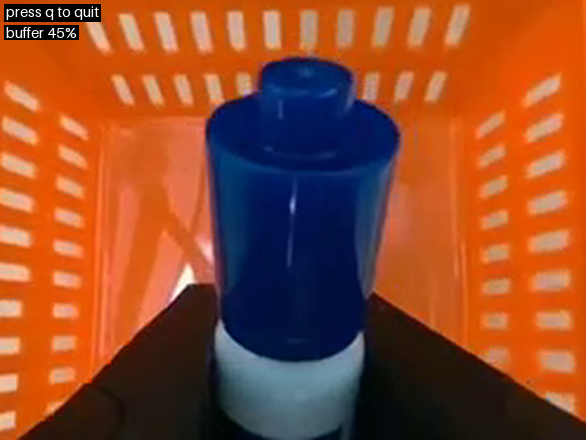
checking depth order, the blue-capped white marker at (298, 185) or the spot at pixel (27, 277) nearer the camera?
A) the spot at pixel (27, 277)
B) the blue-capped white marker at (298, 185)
B

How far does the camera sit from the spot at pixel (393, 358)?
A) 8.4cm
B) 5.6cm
A

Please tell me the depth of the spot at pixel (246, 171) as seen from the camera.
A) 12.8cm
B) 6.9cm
B

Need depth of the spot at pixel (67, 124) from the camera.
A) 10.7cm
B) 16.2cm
B

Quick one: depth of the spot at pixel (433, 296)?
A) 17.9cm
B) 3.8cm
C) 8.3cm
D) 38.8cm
A

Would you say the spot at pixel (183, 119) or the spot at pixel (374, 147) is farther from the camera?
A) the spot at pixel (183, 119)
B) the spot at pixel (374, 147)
A

